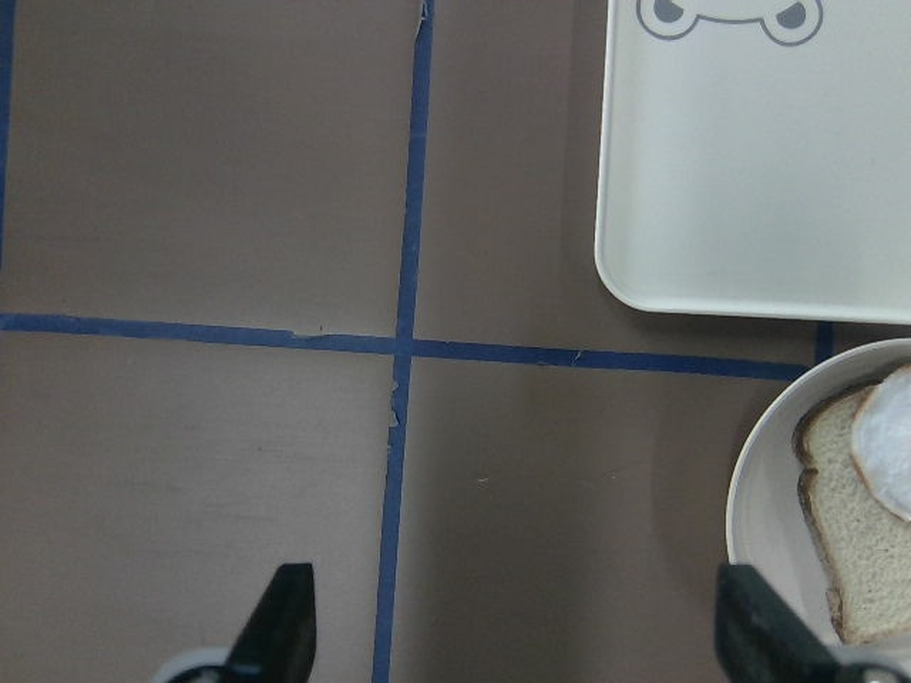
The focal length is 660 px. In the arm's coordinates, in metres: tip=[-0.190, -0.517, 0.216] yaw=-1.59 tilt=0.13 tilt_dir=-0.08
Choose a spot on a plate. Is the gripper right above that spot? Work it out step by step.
Plate: at (770, 539)
Where the gripper would land: (482, 450)
Offset right in the picture ≈ 0.162 m
Offset up in the picture ≈ -0.054 m
Picture right, in the arm's axes = (cos(yaw), sin(yaw)) = (cos(-1.59), sin(-1.59)) = (-0.019, -1.000)
Picture up, in the arm's axes = (-sin(yaw), cos(yaw)) = (1.000, -0.019)
Move = offset right × picture right + offset up × picture up = 0.162 × (-0.019, -1.000) + (-0.054) × (1.000, -0.019) = (-0.057, -0.161) m
Target = tip + move = (-0.190, -0.517) + (-0.057, -0.161) = (-0.247, -0.678) m
Length of the move = √((-0.057)² + (-0.161)²) = 0.171 m
Lined up (within 0.02 m)? 0.171 ≥ 0.02, so no
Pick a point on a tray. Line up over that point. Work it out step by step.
Tray: at (755, 178)
Where the gripper would land: (482, 450)
Offset right in the picture ≈ 0.158 m
Offset up in the picture ≈ 0.151 m
Picture right, in the arm's axes = (cos(yaw), sin(yaw)) = (cos(-1.59), sin(-1.59)) = (-0.019, -1.000)
Picture up, in the arm's axes = (-sin(yaw), cos(yaw)) = (1.000, -0.019)
Move = offset right × picture right + offset up × picture up = 0.158 × (-0.019, -1.000) + 0.151 × (1.000, -0.019) = (0.148, -0.161) m
Target = tip + move = (-0.190, -0.517) + (0.148, -0.161) = (-0.042, -0.678) m
Length of the move = √(0.148² + (-0.161)²) = 0.219 m
Already lined up (within 0.02 m)? 0.219 ≥ 0.02, so no
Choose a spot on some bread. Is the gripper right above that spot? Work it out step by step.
Bread: at (861, 541)
Where the gripper would land: (482, 450)
Offset right in the picture ≈ 0.206 m
Offset up in the picture ≈ -0.052 m
Picture right, in the arm's axes = (cos(yaw), sin(yaw)) = (cos(-1.59), sin(-1.59)) = (-0.019, -1.000)
Picture up, in the arm's axes = (-sin(yaw), cos(yaw)) = (1.000, -0.019)
Move = offset right × picture right + offset up × picture up = 0.206 × (-0.019, -1.000) + (-0.052) × (1.000, -0.019) = (-0.056, -0.205) m
Target = tip + move = (-0.190, -0.517) + (-0.056, -0.205) = (-0.246, -0.722) m
Length of the move = √((-0.056)² + (-0.205)²) = 0.213 m
Lined up (within 0.02 m)? 0.213 ≥ 0.02, so no
